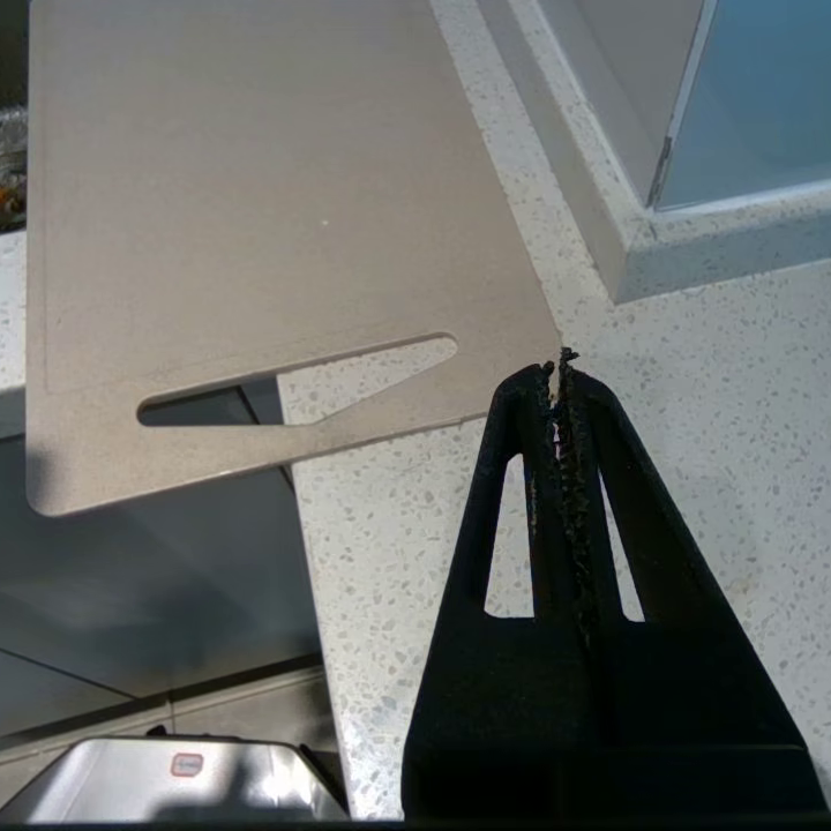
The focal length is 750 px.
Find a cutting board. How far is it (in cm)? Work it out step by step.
Pixel: (271, 223)
Edge pixels: (29, 257), (528, 257)
Apparent span = 528 - 29 = 499 px
Actual span ≈ 26.1 cm
Distance = focal length × actual span / apparent span = 750 × 26.1 / 499 = 39.2 cm
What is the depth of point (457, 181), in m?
0.410
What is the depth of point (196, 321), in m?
0.370
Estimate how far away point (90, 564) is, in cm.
58.6
